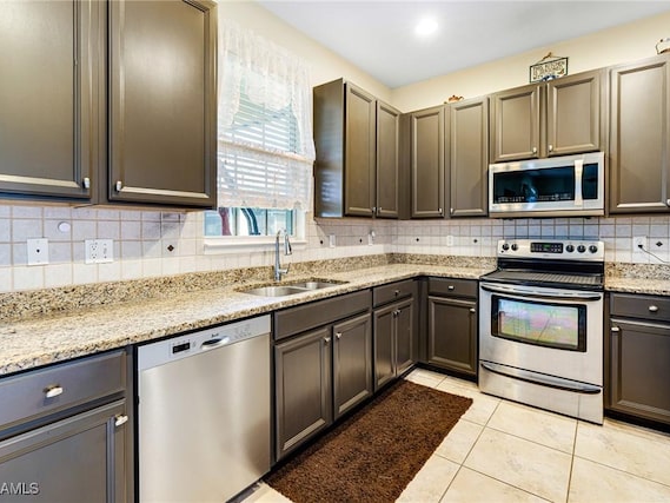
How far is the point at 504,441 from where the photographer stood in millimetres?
2156

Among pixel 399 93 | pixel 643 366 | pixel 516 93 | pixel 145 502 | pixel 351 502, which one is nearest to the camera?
pixel 145 502

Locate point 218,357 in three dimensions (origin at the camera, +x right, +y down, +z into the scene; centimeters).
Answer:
(-50, 46, 153)

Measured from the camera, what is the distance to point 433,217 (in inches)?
133

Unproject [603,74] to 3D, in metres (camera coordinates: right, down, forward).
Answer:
(1.91, -1.25, 2.52)

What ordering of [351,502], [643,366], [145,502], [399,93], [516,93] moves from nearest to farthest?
[145,502]
[351,502]
[643,366]
[516,93]
[399,93]

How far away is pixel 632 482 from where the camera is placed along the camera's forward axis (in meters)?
1.79

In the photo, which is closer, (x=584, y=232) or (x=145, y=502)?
(x=145, y=502)

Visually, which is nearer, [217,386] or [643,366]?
[217,386]

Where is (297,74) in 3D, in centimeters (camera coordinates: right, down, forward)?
(-29, -134, 269)

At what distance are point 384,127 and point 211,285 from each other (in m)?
2.08

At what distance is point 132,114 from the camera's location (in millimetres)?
1503

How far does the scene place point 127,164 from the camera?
1.50m

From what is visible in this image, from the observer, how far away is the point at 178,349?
4.55ft

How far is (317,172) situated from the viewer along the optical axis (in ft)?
9.58

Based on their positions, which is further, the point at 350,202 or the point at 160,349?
the point at 350,202

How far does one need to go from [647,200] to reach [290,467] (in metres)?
2.84

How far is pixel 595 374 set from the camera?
93.5 inches

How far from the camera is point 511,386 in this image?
2.66 m

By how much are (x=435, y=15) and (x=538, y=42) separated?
3.51 feet

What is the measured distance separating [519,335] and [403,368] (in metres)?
0.94

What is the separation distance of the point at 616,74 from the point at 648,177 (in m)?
0.75

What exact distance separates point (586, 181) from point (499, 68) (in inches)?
56.4
